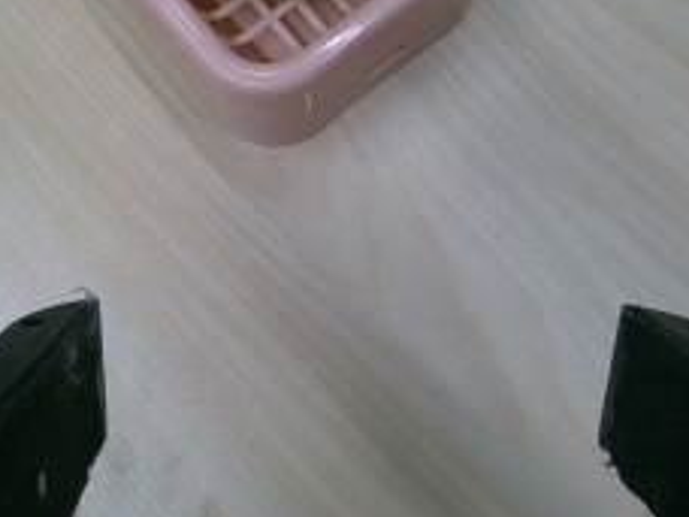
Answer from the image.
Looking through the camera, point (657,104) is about 194 mm away.
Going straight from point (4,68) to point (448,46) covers 133 mm.
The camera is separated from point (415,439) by 175 mm.
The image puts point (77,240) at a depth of 183 mm.
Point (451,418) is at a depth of 176 mm.
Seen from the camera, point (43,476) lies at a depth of 75 mm.
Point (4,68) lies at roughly 192 mm from the camera.
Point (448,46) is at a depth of 196 mm.
